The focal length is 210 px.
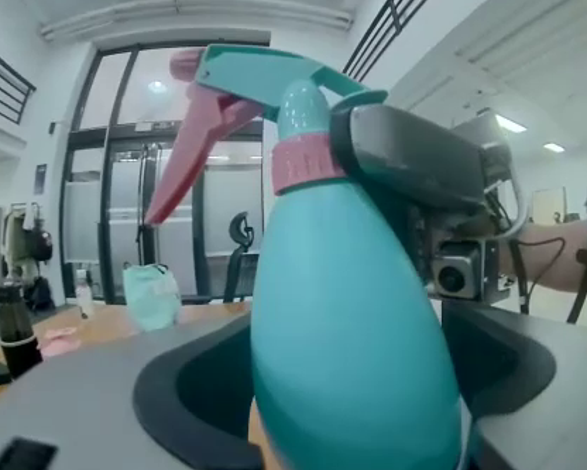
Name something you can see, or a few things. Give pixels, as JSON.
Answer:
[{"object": "pink collar", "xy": [308, 165]}]

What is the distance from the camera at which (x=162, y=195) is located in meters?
0.107

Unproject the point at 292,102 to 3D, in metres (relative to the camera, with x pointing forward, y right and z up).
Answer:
(0.081, -0.003, 0.055)

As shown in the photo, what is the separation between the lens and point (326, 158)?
0.231ft

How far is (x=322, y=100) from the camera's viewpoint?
0.266 feet

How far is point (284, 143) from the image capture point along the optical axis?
0.076m

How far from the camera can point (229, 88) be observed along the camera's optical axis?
0.100m

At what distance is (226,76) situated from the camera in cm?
10.1

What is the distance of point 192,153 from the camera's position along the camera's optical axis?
0.346ft

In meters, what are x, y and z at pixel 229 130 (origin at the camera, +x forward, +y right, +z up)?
(0.108, -0.036, 0.054)

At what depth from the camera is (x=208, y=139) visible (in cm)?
10.5
